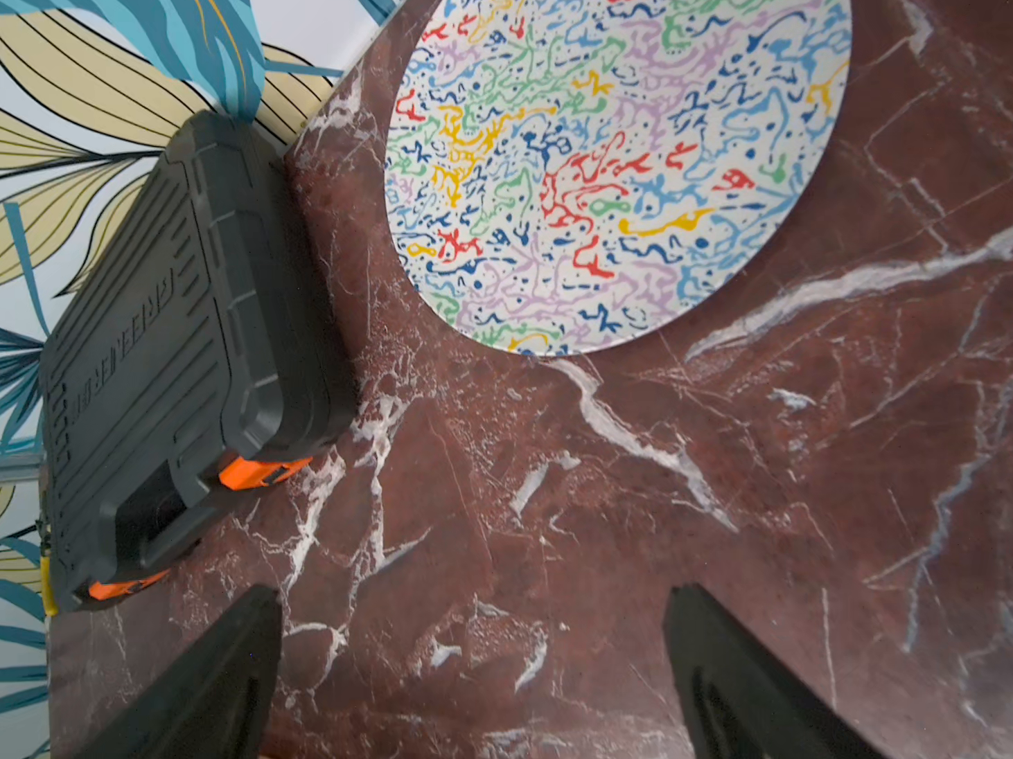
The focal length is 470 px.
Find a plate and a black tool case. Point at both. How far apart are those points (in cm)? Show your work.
Plate: at (618, 101), depth ~ 25.3 cm
Black tool case: at (193, 363), depth ~ 33.0 cm
Difference across the image ~ 30.7 cm
Depth difference = 33.0 - 25.3 = 7.7 cm
Straight-line distance = sqrt(difference across the image**2 + depth difference**2) = sqrt(30.7**2 + 7.7**2) = 31.7 cm
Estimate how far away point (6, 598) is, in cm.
66.8
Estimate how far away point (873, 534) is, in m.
0.18
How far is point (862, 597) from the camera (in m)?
0.18
